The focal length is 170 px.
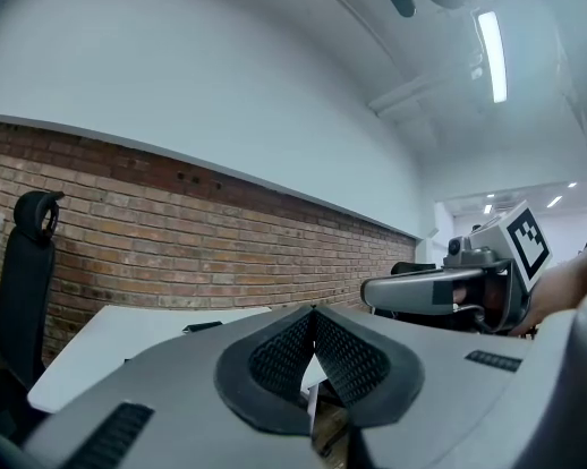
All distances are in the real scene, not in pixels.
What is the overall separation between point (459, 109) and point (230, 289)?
3.316 meters

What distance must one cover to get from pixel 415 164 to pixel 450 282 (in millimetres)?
3266

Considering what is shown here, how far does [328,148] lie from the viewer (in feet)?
3.641

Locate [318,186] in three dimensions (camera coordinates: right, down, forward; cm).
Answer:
(15.8, -30.6, 104.5)

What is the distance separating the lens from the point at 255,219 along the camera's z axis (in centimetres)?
95.4

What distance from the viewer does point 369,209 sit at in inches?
54.91

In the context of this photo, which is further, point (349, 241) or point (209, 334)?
point (349, 241)

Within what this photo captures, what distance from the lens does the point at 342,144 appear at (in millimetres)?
1207

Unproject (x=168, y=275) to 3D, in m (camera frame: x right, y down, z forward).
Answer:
(-0.571, 0.193, 0.701)

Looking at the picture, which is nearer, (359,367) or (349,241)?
(359,367)

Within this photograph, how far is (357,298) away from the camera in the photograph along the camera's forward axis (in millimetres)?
1471

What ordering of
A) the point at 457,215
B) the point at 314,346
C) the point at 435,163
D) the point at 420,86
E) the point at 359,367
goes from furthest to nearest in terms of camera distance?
the point at 457,215, the point at 435,163, the point at 420,86, the point at 314,346, the point at 359,367

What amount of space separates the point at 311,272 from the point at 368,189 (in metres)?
0.891

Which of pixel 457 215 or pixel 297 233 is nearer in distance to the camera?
pixel 297 233

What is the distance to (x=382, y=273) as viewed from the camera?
5.757ft

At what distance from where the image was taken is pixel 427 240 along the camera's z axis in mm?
2393

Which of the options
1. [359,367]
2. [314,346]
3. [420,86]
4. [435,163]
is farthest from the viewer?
[435,163]

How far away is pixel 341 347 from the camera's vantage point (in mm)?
82

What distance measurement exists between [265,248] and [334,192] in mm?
601

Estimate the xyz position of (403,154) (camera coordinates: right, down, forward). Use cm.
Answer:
(162.0, -118.4, 205.0)

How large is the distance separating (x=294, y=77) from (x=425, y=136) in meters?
2.494

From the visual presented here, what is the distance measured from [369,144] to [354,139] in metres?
0.292

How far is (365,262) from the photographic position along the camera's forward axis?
155.9 cm
